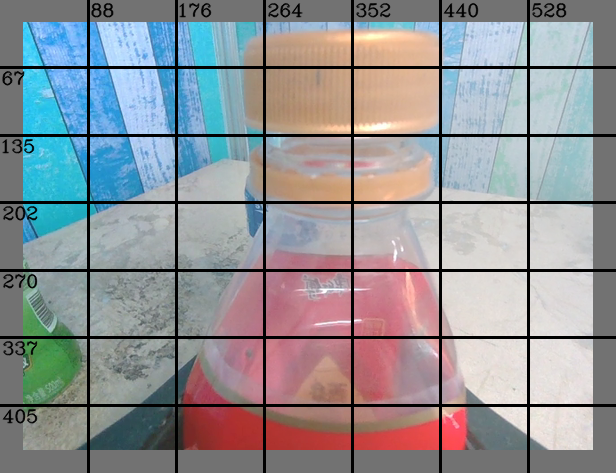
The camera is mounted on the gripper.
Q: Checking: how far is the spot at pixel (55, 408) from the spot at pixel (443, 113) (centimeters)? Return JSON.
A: {"answer_cm": 65.8}
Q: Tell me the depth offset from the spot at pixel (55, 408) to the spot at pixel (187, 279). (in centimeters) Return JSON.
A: {"answer_cm": 13.8}
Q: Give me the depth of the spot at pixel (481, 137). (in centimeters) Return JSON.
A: {"answer_cm": 60.8}
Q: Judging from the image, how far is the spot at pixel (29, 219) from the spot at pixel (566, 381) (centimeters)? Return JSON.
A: {"answer_cm": 64.4}
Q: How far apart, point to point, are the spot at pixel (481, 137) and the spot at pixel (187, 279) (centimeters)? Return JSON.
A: {"answer_cm": 53.8}
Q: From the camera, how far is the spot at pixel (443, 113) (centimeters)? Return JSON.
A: {"answer_cm": 61.8}
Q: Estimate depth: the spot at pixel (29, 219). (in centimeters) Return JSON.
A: {"answer_cm": 48.5}
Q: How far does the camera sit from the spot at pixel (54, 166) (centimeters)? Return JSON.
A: {"answer_cm": 50.2}
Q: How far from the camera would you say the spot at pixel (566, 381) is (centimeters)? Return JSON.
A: {"answer_cm": 25.7}
